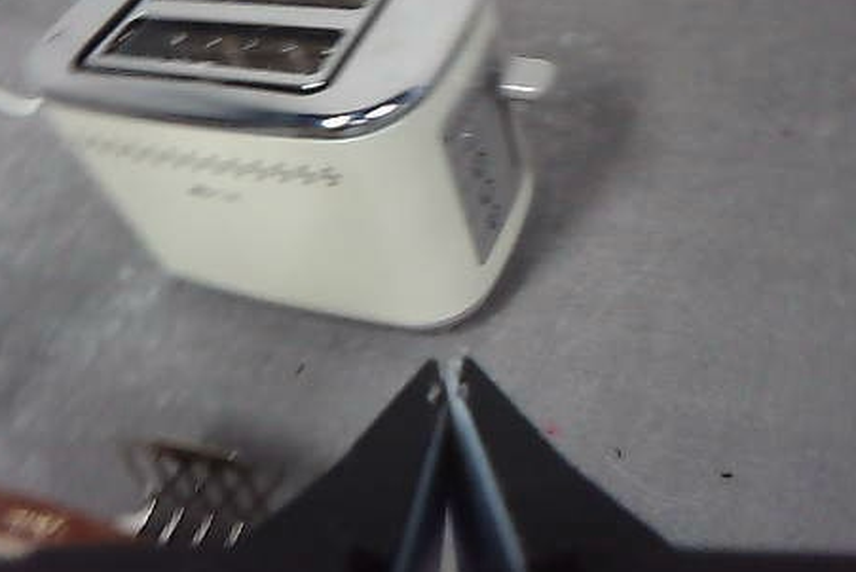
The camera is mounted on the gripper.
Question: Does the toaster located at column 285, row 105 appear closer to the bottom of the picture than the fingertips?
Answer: No.

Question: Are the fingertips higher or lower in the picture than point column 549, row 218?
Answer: In the picture, the fingertips appear lower than point column 549, row 218.

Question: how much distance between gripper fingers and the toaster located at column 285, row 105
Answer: I'd put it at 11.2 in.

